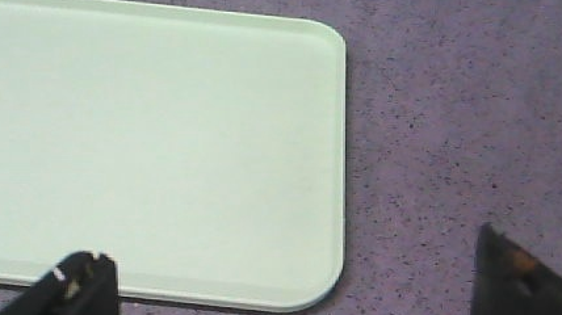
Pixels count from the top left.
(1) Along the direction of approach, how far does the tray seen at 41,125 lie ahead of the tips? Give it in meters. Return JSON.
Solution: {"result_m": 0.296}
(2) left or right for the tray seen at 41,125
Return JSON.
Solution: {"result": "left"}
